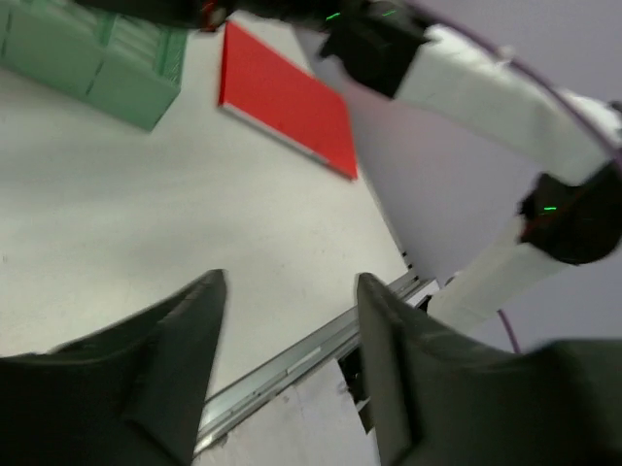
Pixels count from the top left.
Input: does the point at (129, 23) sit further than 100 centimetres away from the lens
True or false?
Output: false
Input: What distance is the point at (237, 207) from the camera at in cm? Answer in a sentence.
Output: The point at (237, 207) has a depth from the camera of 53.8 centimetres.
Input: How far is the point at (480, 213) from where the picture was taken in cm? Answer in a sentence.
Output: From the viewpoint of this photo, the point at (480, 213) is 77.0 centimetres away.
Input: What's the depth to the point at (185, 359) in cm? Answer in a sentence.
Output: Relative to the camera, the point at (185, 359) sits at a depth of 10.0 centimetres.
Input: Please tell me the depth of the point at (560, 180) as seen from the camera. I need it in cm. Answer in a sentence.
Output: The camera is separated from the point at (560, 180) by 34.0 centimetres.
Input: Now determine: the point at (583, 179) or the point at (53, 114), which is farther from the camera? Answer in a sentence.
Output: As for the point at (583, 179) and the point at (53, 114), the farther away is the point at (53, 114).
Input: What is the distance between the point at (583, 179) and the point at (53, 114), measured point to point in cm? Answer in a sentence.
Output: The straight-line distance between the point at (583, 179) and the point at (53, 114) is 52.6 centimetres.
